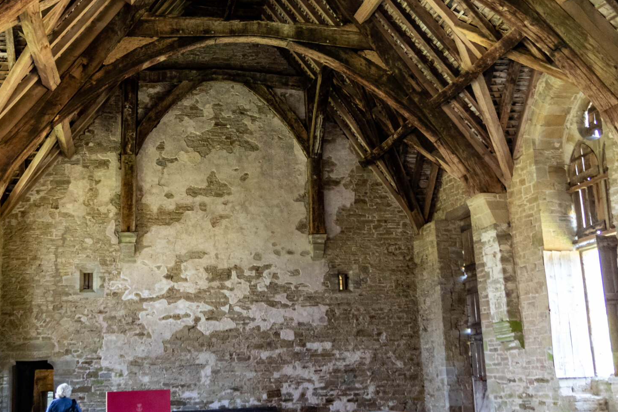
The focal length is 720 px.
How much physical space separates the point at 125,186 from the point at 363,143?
337 cm

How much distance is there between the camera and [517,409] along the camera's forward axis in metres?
7.94

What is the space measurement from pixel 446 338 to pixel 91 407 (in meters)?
4.73

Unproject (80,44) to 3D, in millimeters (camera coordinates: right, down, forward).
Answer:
(-2270, -1609, 7013)

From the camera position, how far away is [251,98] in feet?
34.0

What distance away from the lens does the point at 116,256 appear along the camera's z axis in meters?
9.28

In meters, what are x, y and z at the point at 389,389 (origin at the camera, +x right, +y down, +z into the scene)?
(1.11, 2.56, 10.04)

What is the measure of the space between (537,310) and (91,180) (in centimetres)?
575

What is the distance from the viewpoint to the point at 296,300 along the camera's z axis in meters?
9.90

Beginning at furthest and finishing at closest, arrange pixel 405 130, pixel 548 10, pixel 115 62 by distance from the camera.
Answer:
pixel 405 130
pixel 115 62
pixel 548 10

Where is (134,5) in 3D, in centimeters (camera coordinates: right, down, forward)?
(-179, -205, 726)

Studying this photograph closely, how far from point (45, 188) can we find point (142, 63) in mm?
2528

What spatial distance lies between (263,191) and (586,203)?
427 centimetres

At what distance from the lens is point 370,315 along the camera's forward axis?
401 inches

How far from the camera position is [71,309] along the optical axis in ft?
29.5

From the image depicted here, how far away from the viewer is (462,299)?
988 cm

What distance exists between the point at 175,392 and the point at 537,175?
16.7 feet

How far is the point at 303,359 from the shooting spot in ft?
31.9

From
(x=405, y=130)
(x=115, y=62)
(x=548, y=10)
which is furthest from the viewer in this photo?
(x=405, y=130)

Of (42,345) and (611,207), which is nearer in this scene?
(611,207)

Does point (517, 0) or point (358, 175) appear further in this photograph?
point (358, 175)

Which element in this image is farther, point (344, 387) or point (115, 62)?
point (344, 387)

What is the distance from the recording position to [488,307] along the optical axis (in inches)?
335
